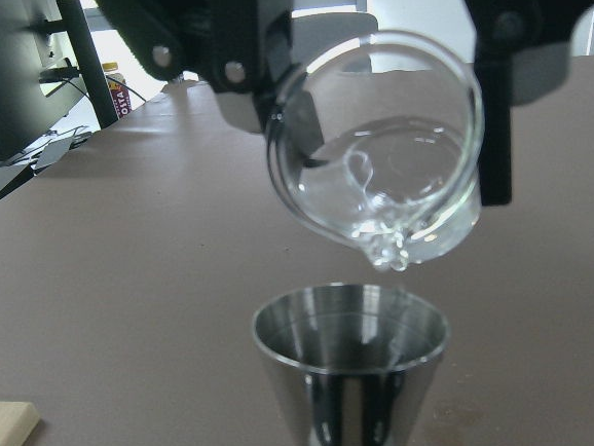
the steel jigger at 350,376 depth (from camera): 3.9 inches
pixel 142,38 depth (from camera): 4.7 inches
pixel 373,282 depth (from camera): 16.8 inches
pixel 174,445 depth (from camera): 11.9 inches
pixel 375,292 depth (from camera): 5.3 inches
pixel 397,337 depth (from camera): 5.1 inches
